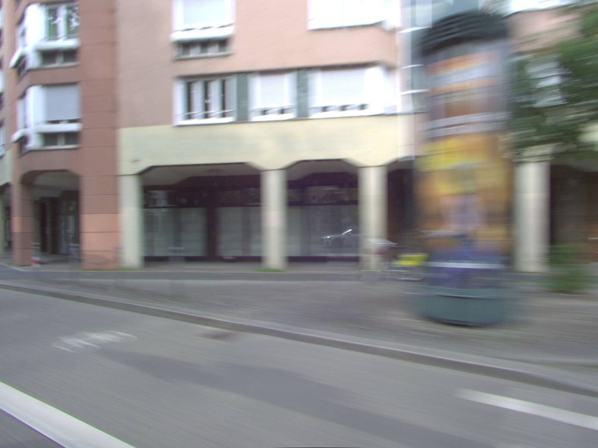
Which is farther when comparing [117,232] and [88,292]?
[117,232]

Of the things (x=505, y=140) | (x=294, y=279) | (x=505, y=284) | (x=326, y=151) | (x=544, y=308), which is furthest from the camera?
(x=326, y=151)

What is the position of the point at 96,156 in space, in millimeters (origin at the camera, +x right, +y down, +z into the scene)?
(-6893, -2209, 12884)

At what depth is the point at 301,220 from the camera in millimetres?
14480

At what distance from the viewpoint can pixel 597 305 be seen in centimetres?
635

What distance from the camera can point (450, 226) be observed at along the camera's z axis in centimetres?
530

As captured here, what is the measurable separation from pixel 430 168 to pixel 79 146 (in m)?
12.2

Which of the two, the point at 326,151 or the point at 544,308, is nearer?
the point at 544,308

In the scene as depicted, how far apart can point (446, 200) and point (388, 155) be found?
19.8 feet

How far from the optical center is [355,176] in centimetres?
1402

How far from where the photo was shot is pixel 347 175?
14.1 metres

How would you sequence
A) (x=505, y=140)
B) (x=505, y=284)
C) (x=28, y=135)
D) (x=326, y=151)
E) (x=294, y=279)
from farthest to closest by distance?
(x=28, y=135)
(x=326, y=151)
(x=294, y=279)
(x=505, y=140)
(x=505, y=284)

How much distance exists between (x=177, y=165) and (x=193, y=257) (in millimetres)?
4050

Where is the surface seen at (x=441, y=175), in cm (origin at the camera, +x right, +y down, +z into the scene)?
(213, -70, 542)

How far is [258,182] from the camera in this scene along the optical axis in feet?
48.4

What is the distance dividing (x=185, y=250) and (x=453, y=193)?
12.3 meters

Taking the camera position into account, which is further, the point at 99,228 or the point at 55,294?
the point at 99,228

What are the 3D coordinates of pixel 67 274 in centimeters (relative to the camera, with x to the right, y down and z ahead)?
(-709, 151, 1158)

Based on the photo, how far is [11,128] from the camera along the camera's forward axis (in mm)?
16622

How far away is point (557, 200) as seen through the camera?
41.7 feet

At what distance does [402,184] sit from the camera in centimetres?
1345

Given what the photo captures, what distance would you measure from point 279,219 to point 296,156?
78.9 inches

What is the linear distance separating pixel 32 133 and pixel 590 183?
64.5 feet
